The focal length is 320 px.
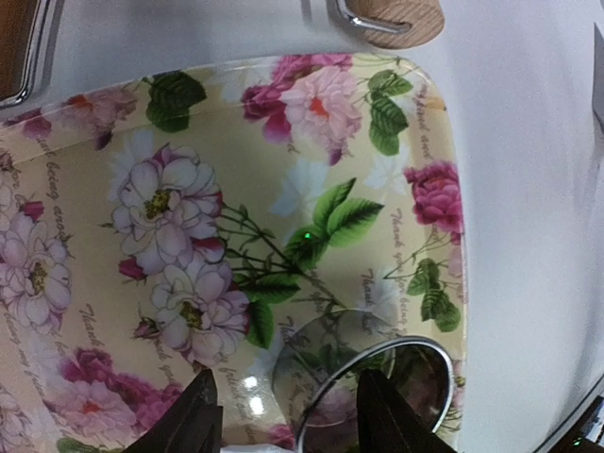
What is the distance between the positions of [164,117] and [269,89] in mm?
35

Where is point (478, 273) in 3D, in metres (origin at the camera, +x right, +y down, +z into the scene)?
(0.094, 0.027, 0.144)

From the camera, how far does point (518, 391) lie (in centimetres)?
17.7

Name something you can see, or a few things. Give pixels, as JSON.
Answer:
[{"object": "shiny metal ring cutter", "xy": [326, 354]}]

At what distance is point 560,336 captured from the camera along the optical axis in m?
0.189

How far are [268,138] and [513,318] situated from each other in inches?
6.99

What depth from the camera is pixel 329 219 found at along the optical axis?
11.3 cm

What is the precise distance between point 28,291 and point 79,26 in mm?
94

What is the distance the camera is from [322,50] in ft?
0.355

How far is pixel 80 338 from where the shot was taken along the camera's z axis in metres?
0.089

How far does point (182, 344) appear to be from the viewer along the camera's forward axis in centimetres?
10.0

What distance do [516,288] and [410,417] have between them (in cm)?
14.2

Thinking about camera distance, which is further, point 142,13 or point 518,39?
point 518,39

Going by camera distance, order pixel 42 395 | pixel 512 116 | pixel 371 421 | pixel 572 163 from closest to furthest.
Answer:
1. pixel 371 421
2. pixel 42 395
3. pixel 512 116
4. pixel 572 163

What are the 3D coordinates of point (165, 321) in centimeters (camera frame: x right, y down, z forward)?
(-4.2, 3.3, 9.8)

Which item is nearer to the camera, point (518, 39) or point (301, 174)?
point (301, 174)

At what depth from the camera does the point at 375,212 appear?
0.388 feet

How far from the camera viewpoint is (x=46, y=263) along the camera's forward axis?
8.5 centimetres
